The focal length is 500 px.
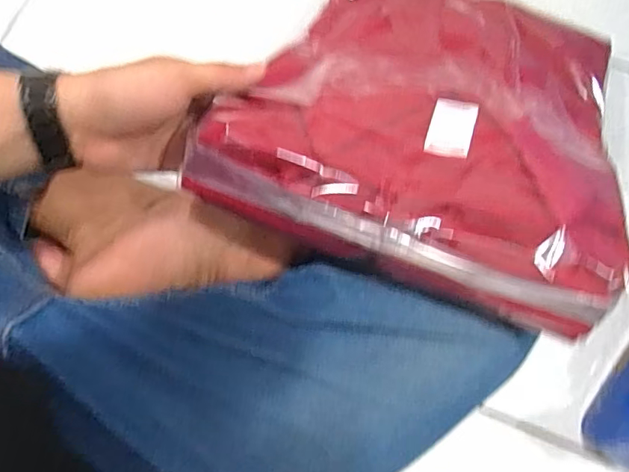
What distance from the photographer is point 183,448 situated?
342mm

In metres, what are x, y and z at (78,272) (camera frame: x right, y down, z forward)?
(-0.176, 0.027, 0.402)

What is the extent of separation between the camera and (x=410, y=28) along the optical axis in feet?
1.503

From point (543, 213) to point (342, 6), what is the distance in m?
0.308

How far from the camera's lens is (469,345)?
337 millimetres

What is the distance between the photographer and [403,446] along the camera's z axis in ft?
1.128

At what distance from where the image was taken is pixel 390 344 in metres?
0.336

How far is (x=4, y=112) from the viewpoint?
0.308 metres

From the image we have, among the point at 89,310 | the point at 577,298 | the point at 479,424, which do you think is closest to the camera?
the point at 577,298

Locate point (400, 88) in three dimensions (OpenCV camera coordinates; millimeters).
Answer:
(67, -115, 385)

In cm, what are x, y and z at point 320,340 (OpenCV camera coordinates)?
(0.5, 7.1, 34.5)

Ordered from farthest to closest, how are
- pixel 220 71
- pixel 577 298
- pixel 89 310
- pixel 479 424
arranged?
pixel 479 424, pixel 89 310, pixel 220 71, pixel 577 298

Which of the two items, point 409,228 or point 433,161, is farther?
point 433,161

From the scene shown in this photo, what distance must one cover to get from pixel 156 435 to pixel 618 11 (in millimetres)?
632

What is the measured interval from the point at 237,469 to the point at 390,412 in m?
0.105

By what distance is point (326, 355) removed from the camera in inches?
13.49

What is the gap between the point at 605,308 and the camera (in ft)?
0.942

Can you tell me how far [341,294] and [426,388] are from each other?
8.6 cm

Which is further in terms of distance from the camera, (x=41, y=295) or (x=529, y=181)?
(x=41, y=295)

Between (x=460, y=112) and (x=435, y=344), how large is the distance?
0.166 metres

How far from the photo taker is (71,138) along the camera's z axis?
12.72 inches

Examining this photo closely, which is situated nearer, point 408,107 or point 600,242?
point 600,242

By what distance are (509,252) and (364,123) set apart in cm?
13.0
